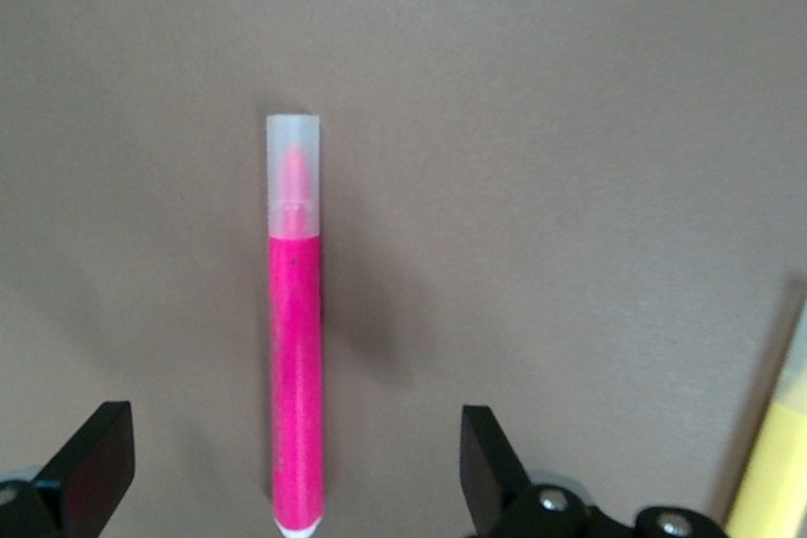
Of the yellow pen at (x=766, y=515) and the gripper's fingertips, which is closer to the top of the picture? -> the gripper's fingertips
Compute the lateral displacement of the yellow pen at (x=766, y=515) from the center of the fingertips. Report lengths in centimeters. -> right by 14.2 centimeters
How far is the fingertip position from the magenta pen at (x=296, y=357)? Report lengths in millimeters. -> around 20 millimeters
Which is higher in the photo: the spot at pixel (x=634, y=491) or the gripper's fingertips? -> the gripper's fingertips
